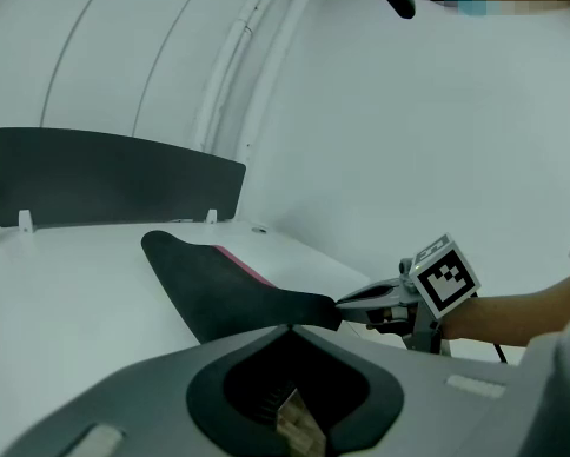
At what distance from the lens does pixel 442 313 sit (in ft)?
0.46

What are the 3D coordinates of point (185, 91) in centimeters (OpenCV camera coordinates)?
(-35.3, -49.8, 50.8)

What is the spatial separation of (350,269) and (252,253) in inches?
15.32

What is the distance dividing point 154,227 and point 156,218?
0.04 m

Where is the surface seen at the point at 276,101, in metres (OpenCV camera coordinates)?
(-0.046, -0.647, 0.810)

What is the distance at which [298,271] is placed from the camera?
0.50 metres

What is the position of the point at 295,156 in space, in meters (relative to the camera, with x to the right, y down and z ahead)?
(0.047, -0.345, 0.816)

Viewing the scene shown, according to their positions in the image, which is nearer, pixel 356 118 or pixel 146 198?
pixel 146 198

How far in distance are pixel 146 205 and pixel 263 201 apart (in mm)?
579

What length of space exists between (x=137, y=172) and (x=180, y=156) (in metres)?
0.14

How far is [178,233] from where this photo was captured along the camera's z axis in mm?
495

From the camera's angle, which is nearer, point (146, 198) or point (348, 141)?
point (146, 198)

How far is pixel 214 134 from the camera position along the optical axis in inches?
24.36

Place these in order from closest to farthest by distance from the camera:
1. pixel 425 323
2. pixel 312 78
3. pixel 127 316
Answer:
pixel 425 323, pixel 127 316, pixel 312 78

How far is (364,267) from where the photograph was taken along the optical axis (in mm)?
645

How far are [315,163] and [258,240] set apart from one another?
420mm

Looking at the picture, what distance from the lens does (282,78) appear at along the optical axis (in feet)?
2.54

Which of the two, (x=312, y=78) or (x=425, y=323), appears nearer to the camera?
(x=425, y=323)

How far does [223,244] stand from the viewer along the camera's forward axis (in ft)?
1.73

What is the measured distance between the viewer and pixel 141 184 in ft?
1.42

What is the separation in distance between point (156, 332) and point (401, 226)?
72.4cm

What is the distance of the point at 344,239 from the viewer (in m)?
0.69

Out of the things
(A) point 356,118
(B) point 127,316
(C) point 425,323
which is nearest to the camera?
(C) point 425,323
